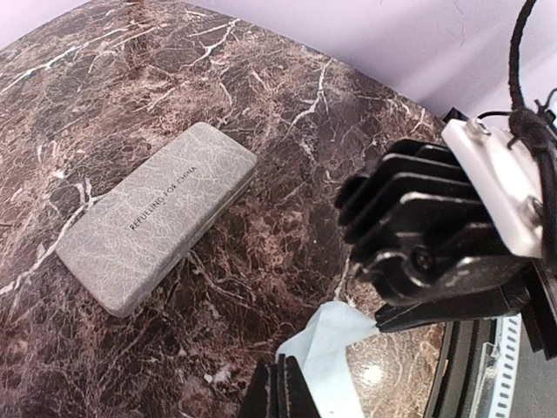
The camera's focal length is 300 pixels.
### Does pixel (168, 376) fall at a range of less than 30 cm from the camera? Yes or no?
Yes

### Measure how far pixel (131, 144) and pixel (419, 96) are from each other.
48.3 cm

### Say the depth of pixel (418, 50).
41.6 cm

